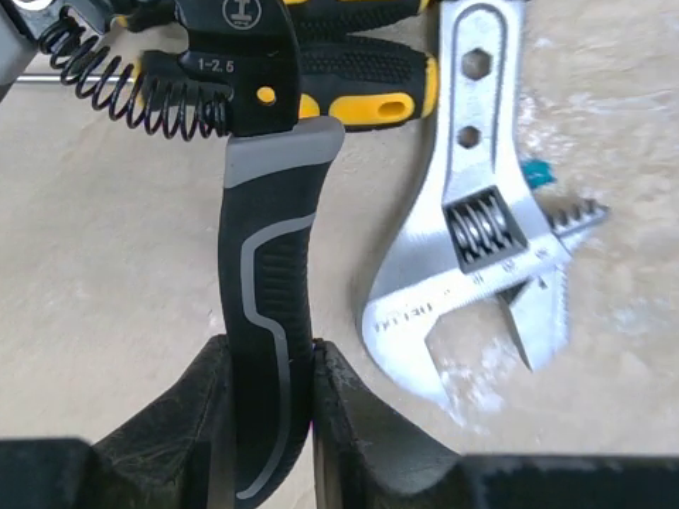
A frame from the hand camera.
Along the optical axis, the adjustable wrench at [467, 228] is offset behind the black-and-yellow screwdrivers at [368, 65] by 0.025 meters.
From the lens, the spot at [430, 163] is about 0.185 meters away.
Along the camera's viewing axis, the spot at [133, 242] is 0.195 meters out.
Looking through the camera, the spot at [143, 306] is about 0.201 meters away.
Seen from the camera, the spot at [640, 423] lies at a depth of 0.226 meters.
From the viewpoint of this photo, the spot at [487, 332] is 0.212 meters away.
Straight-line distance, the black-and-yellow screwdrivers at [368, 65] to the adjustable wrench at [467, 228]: 0.057 meters.
